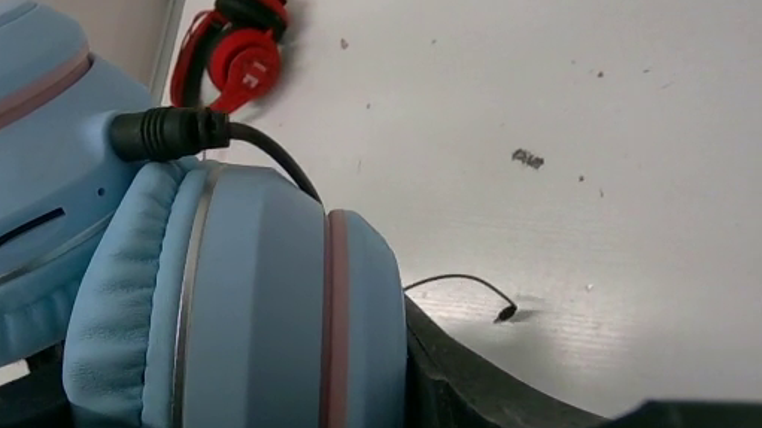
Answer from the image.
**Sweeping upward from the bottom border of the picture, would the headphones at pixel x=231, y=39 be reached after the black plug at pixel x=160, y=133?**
Yes

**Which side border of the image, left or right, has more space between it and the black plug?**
Right

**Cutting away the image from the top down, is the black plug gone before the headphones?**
No

